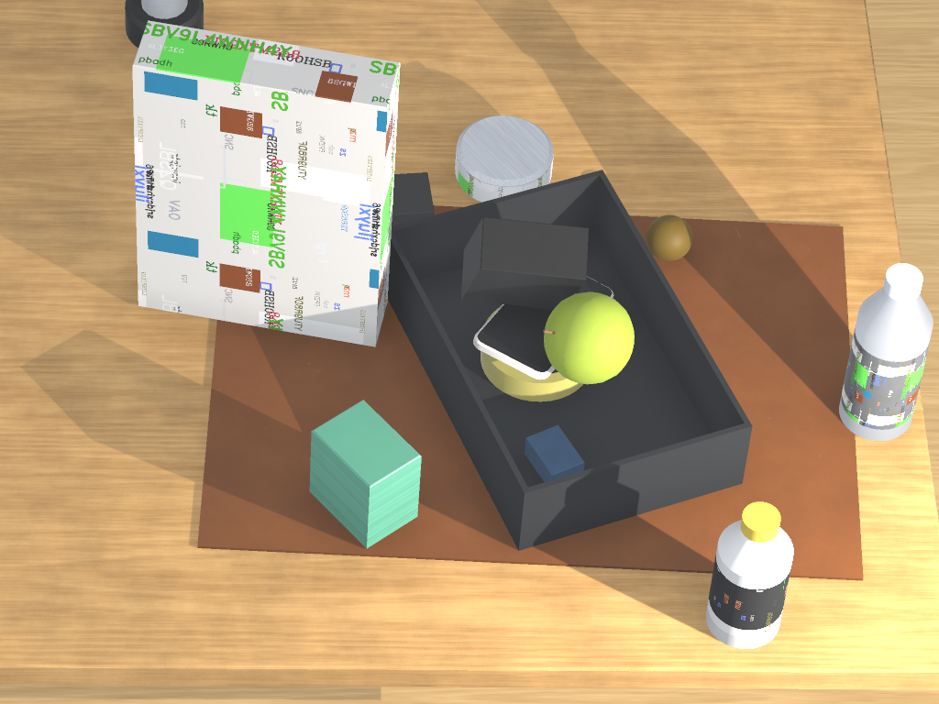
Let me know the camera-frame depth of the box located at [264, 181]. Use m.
2.98
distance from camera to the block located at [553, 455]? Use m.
3.02
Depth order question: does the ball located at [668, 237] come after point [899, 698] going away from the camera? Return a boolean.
false
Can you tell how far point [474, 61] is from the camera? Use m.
3.34
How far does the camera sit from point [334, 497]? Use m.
2.98
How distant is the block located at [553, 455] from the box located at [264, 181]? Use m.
0.32
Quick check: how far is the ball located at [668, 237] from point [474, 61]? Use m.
0.29
